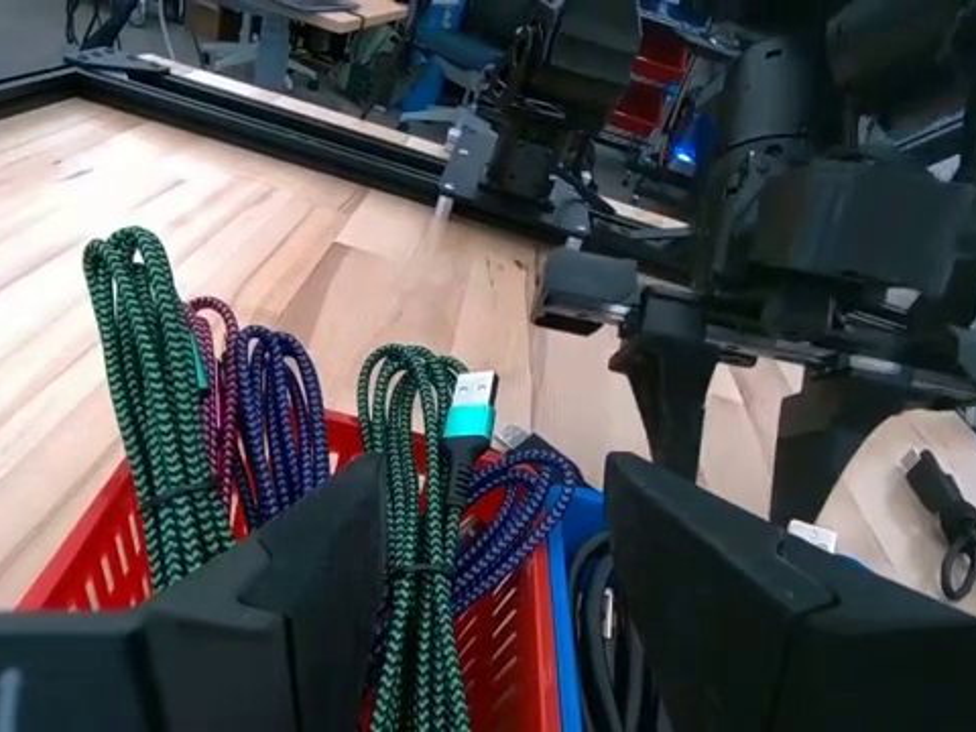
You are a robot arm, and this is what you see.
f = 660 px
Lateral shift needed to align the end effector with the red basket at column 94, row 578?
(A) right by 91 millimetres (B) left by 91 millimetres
(B) left by 91 millimetres
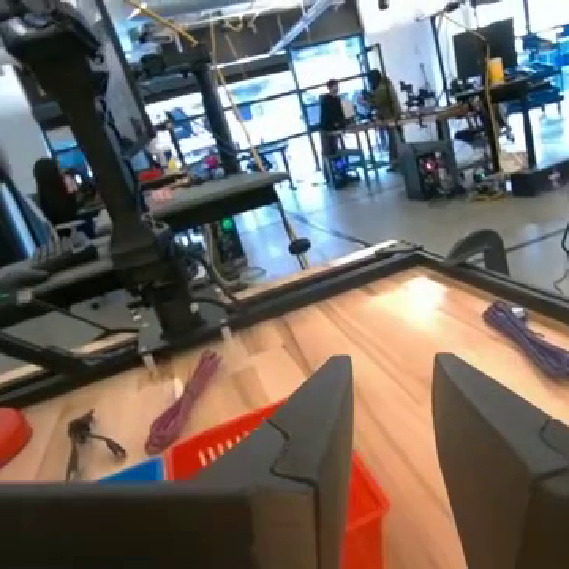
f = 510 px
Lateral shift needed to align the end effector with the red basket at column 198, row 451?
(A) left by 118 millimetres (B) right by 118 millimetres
(A) left by 118 millimetres
